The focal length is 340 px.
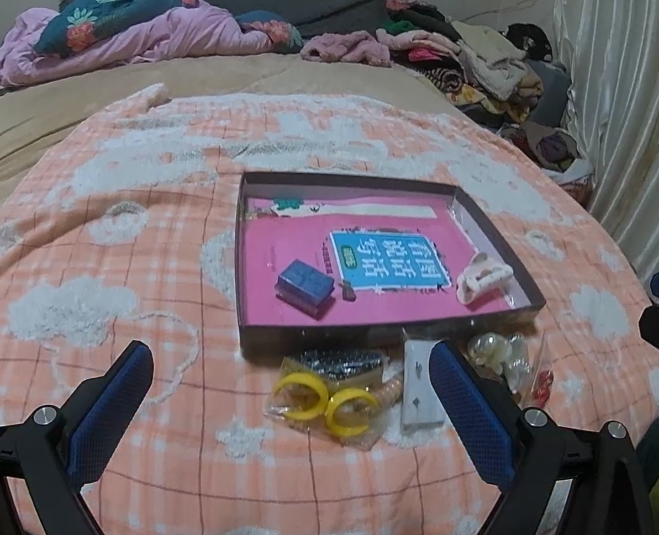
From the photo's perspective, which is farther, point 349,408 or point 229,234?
point 229,234

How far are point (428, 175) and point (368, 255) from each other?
0.268 meters

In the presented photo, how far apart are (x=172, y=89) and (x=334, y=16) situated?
1401mm

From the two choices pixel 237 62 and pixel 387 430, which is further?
pixel 237 62

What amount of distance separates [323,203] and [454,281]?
0.188 m

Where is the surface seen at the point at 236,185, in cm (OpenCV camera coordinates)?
(-11.9, -10.6, 42.2)

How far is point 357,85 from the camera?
3.262 ft

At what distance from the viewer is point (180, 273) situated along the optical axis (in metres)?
0.302

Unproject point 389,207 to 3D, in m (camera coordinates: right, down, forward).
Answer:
(0.080, -0.079, 0.441)

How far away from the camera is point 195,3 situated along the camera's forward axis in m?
1.270

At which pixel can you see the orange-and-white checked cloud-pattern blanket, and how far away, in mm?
[69,253], 290 mm

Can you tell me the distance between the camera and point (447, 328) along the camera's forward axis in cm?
27.3

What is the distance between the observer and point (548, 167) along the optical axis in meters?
1.345

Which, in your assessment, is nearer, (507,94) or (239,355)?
(239,355)

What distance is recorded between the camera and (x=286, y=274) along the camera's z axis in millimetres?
289

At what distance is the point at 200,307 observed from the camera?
0.909 feet

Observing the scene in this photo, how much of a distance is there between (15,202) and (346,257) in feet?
1.558

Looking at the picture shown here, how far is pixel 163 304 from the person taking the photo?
268mm
